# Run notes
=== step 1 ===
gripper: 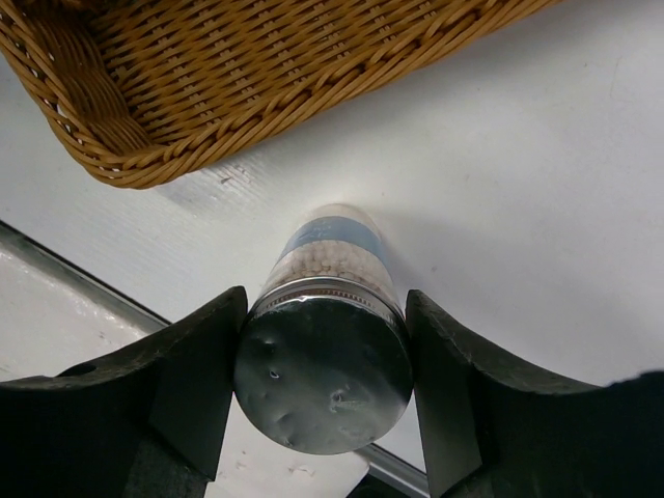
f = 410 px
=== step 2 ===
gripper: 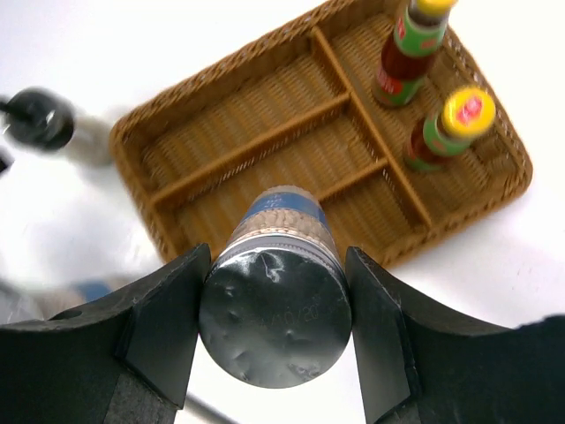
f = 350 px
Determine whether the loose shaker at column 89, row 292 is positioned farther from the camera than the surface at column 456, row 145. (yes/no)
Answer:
Yes
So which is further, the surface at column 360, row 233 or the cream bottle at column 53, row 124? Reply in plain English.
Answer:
Depth comparison of the surface at column 360, row 233 and the cream bottle at column 53, row 124: the farther is the surface at column 360, row 233.
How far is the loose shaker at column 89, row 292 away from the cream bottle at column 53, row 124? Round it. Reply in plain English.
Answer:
The distance of the loose shaker at column 89, row 292 from the cream bottle at column 53, row 124 is about 0.18m.
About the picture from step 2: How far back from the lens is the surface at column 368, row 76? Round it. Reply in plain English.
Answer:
The distance between the lens and the surface at column 368, row 76 is 0.43m.
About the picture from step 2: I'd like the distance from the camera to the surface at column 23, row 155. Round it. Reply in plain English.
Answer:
The camera is separated from the surface at column 23, row 155 by 0.46m.
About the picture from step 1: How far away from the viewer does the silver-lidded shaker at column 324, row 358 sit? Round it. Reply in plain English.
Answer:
The depth of the silver-lidded shaker at column 324, row 358 is 0.11m.
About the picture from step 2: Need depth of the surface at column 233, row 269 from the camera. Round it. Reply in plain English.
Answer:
From where the picture was taken, the surface at column 233, row 269 is about 0.11m away.
